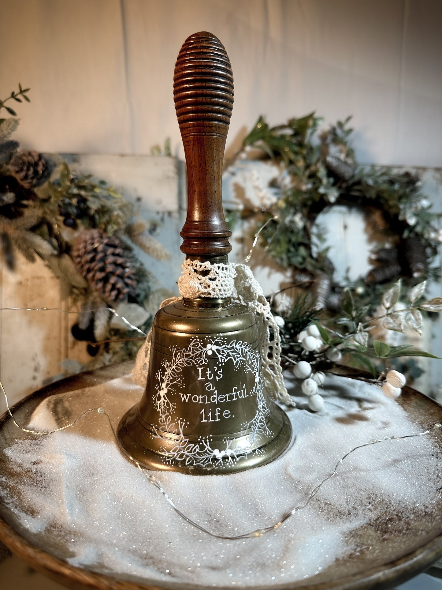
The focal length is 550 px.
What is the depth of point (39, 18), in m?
0.503
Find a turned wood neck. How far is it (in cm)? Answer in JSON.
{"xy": [203, 140], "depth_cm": 30.8}
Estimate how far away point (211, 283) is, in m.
0.325
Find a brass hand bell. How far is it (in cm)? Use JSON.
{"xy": [199, 329], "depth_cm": 31.7}
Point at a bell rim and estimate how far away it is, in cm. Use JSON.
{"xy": [210, 469], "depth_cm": 30.8}
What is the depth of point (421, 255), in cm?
58.2
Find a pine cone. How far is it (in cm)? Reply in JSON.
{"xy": [105, 265], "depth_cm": 50.4}
